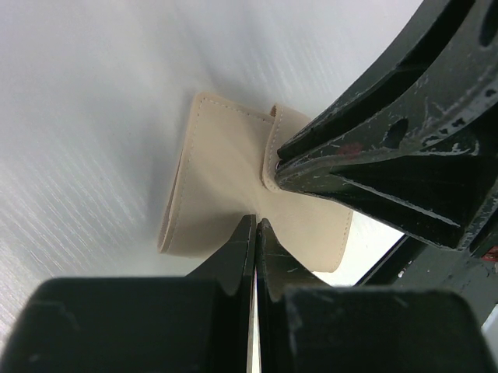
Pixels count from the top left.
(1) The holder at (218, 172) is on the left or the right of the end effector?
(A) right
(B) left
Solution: B
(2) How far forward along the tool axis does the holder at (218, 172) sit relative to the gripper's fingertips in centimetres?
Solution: 1.5 cm
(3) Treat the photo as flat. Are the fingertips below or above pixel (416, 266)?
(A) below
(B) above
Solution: B
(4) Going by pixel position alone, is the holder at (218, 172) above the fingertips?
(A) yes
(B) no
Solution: A
